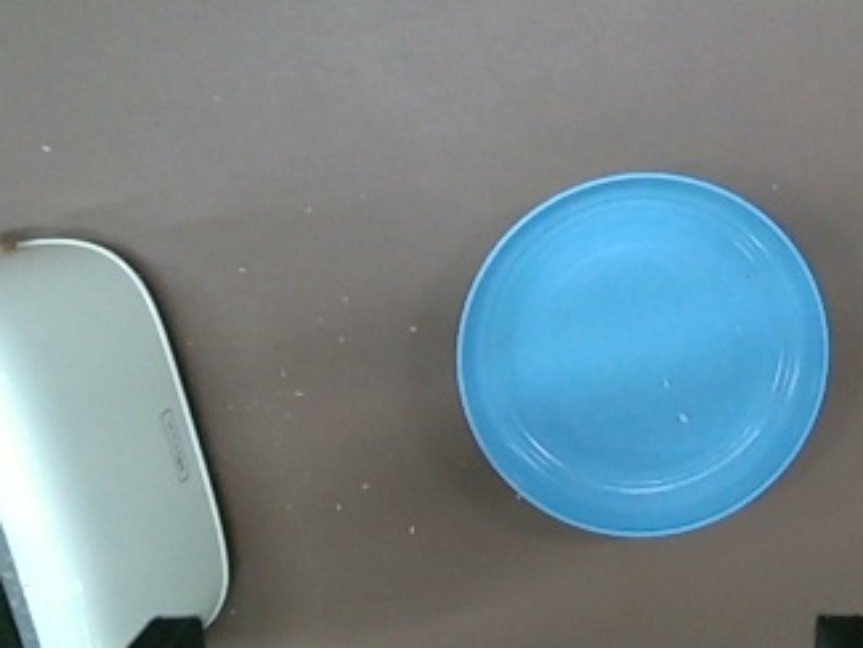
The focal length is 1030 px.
Suppose the image were accidentally flipped top-to-bottom. On which side of centre would the blue plate @ column 643, row 341 then be, right or left?

Right.

Pushing it toward the image centre, which direction does the blue plate @ column 643, row 341 go: left or right?

Left.

